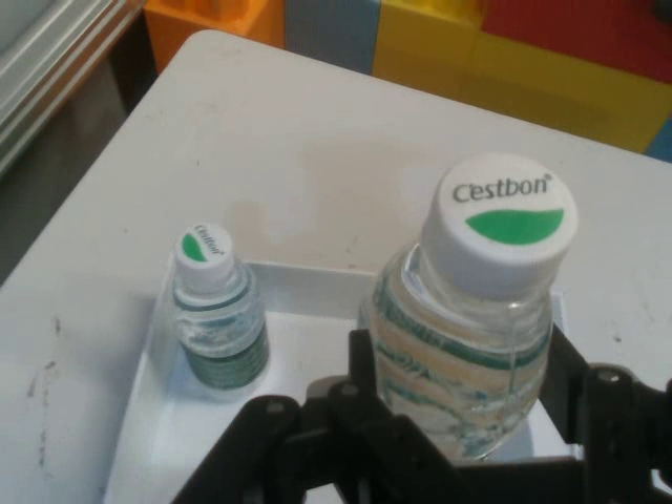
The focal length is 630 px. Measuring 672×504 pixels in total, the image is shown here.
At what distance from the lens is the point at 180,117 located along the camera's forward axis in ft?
2.211

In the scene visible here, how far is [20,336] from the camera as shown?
525 millimetres

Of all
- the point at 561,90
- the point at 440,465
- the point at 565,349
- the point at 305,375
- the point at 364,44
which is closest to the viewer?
the point at 440,465

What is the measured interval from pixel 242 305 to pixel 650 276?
1.360 feet

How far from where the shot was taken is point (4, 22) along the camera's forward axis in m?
0.743

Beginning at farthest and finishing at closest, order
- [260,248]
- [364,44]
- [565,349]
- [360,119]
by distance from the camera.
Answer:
[364,44] > [360,119] > [260,248] > [565,349]

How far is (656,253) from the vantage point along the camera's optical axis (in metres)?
0.621

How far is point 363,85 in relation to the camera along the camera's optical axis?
2.363 ft

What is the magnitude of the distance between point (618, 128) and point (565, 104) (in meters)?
0.084

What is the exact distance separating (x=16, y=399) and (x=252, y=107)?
0.367 metres

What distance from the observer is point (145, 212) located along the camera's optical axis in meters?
0.603

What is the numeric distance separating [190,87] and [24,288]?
0.918 ft

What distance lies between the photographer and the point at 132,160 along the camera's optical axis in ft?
2.091

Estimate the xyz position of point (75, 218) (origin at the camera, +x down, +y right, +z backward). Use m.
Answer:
(-0.030, -0.242, -0.593)

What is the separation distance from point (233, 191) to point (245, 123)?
3.64 inches

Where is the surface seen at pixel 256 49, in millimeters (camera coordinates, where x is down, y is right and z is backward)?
(-234, -93, -739)

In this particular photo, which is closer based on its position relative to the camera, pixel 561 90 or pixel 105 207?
pixel 105 207

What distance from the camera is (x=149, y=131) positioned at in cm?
66.0

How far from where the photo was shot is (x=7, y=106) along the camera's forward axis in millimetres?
726

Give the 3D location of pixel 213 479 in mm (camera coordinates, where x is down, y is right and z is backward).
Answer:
(39, -21, -110)

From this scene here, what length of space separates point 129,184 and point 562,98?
0.637m

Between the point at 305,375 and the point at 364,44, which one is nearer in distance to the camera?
the point at 305,375

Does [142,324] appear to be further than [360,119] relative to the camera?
No
